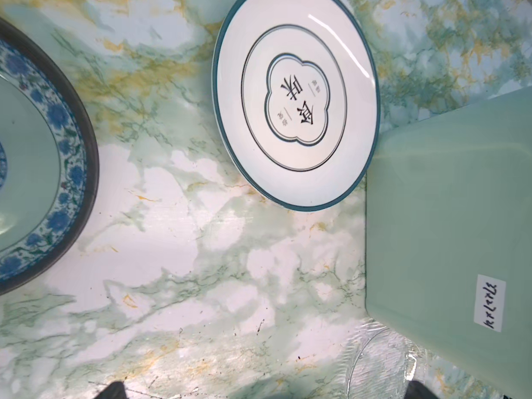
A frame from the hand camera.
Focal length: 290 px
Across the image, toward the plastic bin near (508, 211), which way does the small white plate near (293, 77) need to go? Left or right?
right

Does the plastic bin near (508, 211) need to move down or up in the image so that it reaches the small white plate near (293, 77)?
up

